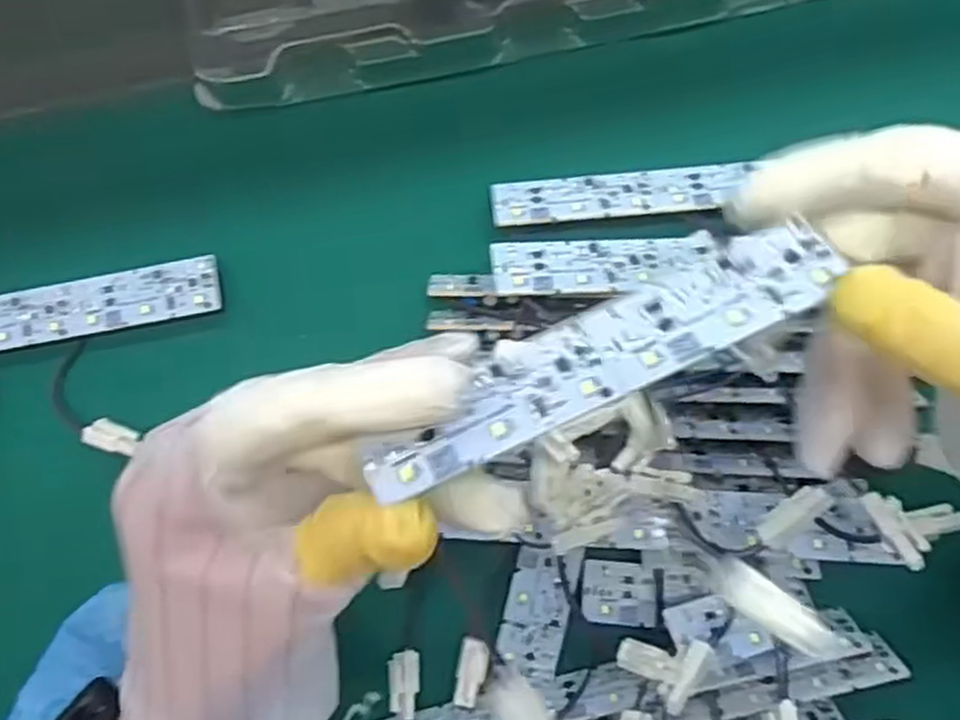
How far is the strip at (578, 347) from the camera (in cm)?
19.9
